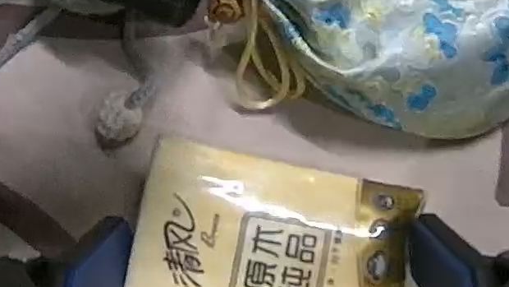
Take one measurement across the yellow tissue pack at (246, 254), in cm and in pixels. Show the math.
True size ≈ 6.1 cm
Edge pixels: (135, 233), (403, 285)
Apparent size = √((403 − 135)² + (285 − 233)²) = 273 px
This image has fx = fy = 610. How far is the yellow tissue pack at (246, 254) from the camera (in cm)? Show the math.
Depth = focal length × true size ÷ apparent size = 610 × 6.1 ÷ 273 = 13.6 cm
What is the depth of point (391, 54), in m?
0.166
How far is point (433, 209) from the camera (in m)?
0.182
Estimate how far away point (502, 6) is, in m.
0.172
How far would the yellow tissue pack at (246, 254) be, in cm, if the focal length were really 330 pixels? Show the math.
Depth = focal length × true size ÷ apparent size = 330 × 6.1 ÷ 273 = 7.4 cm
